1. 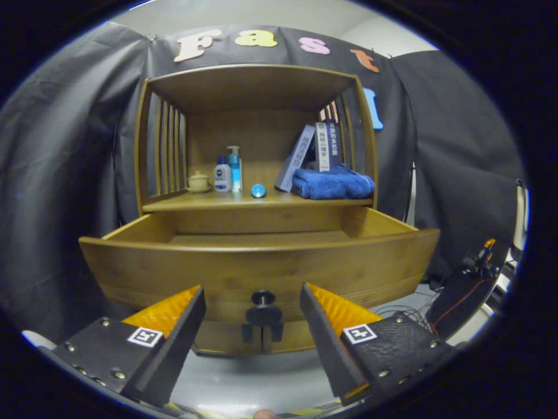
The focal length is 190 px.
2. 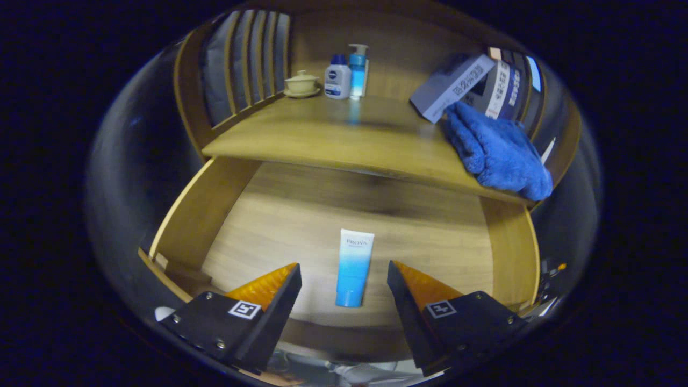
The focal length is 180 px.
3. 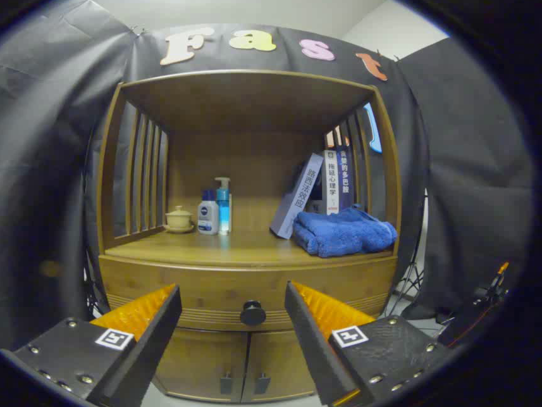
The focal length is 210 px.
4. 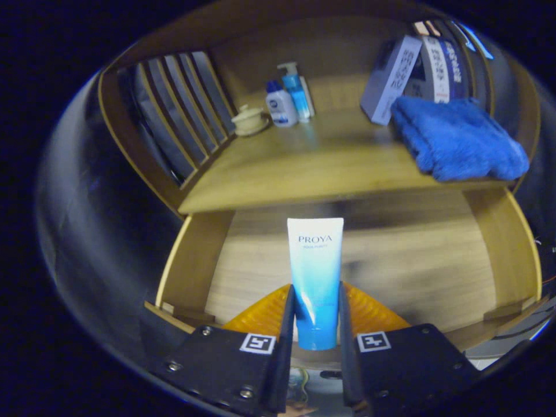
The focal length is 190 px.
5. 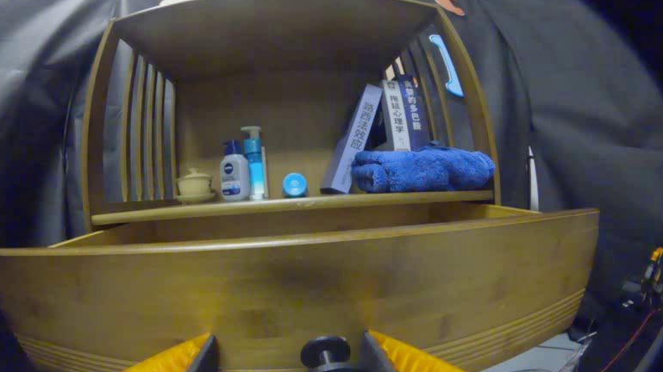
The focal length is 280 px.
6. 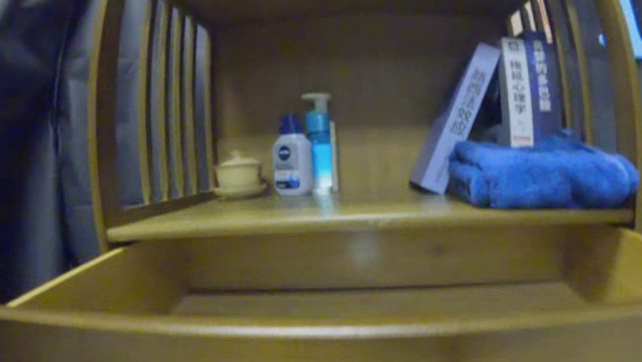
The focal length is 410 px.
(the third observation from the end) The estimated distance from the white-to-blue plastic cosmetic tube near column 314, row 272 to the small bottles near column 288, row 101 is 406 millimetres.
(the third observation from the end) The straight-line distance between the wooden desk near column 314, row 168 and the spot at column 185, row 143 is 256 millimetres.
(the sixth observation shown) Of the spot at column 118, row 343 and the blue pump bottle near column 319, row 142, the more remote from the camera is the blue pump bottle near column 319, row 142.
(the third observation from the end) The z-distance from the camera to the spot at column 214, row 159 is 402 millimetres.
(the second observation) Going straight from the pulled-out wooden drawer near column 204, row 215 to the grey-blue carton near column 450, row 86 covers 495 millimetres.
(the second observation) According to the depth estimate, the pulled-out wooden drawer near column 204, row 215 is 210 millimetres from the camera.
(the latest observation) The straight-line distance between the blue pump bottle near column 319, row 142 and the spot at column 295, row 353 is 533 millimetres.
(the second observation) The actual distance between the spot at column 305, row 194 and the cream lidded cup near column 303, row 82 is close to 287 millimetres.
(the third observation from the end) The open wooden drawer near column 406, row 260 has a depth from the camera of 206 millimetres.
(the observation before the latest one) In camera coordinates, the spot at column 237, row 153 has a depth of 548 millimetres.
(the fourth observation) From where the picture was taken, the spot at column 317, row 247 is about 120 millimetres away.
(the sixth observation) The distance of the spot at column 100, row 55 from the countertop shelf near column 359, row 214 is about 339 millimetres.
